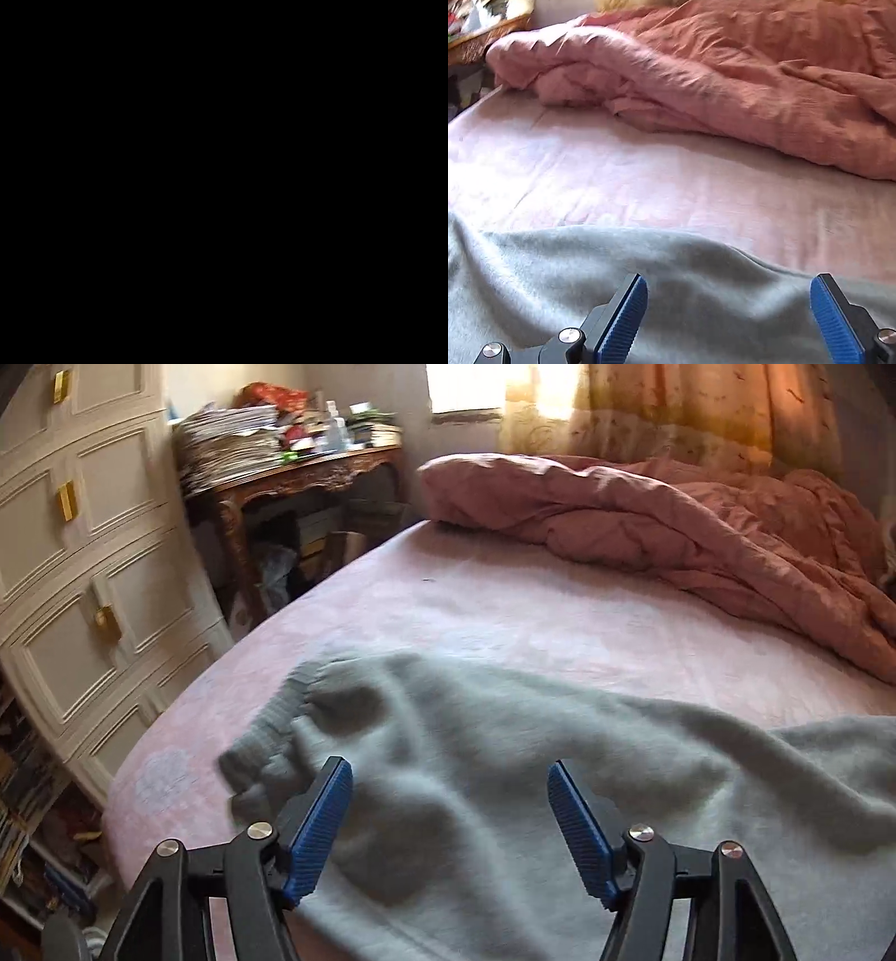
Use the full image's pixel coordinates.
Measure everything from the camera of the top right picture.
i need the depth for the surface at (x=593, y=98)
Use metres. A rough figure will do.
0.57
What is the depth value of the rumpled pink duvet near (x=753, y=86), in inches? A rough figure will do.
17
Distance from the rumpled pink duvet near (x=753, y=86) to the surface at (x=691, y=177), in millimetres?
183
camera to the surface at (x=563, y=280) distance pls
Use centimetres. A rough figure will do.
23
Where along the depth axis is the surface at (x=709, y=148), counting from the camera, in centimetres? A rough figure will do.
44
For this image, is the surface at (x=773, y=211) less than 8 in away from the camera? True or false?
false
